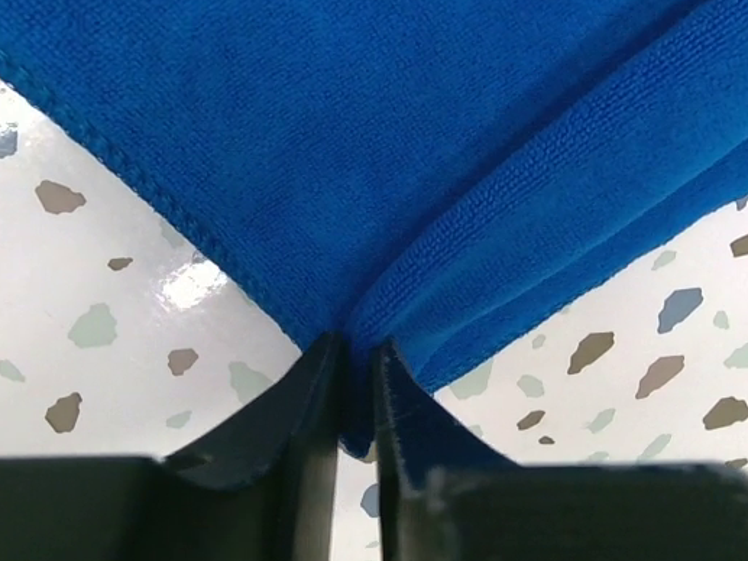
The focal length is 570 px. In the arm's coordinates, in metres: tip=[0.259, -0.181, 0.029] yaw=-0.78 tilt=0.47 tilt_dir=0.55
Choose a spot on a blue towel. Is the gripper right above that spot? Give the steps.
Blue towel: pixel (421, 116)
Going straight down, the gripper lands at: (355, 344)
Gap right in the image: about 0.017 m
Gap up in the image: about 0.057 m
Image right, in the arm's axes = (cos(yaw), sin(yaw)) = (cos(-0.78), sin(-0.78)) = (0.711, -0.703)
Image up, in the arm's axes = (-sin(yaw), cos(yaw)) = (0.703, 0.711)
Move = gap right * image right + gap up * image up = 0.017 * (0.711, -0.703) + 0.057 * (0.703, 0.711) = (0.052, 0.029) m
New position = tip + move = (0.259, -0.181) + (0.052, 0.029) = (0.311, -0.152) m
Length of the move = sqrt(0.052^2 + 0.029^2) = 0.060 m
Lined up (within 0.02 m)? 0.060 >= 0.02, so no
